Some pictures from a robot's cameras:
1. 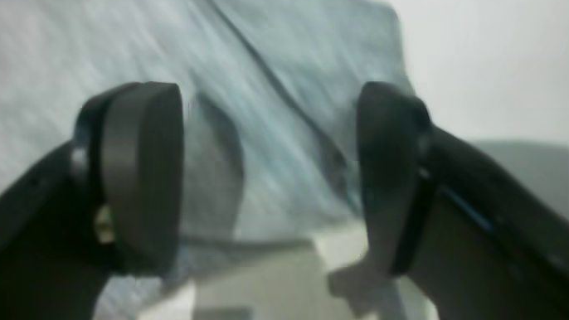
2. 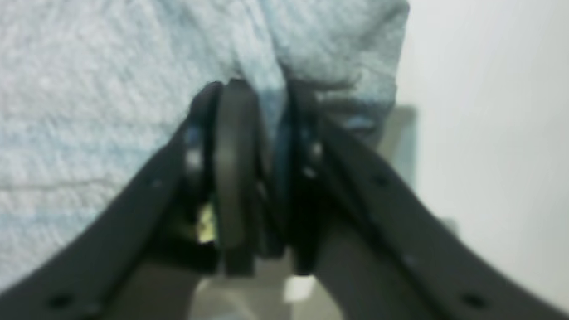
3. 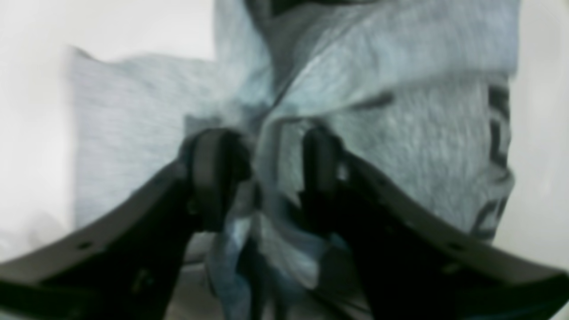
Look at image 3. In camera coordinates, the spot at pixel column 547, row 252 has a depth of 14.2 cm.
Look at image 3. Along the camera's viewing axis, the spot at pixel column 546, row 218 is 13.7 cm out.
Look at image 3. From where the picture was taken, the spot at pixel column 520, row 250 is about 13.9 cm away.
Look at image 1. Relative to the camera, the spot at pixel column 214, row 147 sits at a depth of 14.5 cm.
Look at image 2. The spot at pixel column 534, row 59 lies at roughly 11.0 cm from the camera.
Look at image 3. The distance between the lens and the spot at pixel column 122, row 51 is 11.9 cm.
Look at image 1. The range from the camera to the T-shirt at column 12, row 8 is 15.3 cm.
